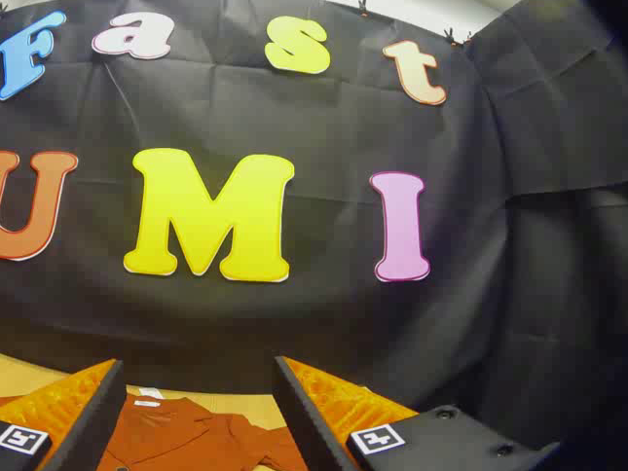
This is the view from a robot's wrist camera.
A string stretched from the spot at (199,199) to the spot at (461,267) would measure 80.1 cm.
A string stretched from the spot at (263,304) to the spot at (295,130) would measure 50.1 cm.
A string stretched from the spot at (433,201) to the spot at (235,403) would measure 80.9 cm.
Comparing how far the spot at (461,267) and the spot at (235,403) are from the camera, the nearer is the spot at (235,403).
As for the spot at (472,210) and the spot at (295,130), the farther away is the spot at (472,210).
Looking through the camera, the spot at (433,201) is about 89.7 cm away.
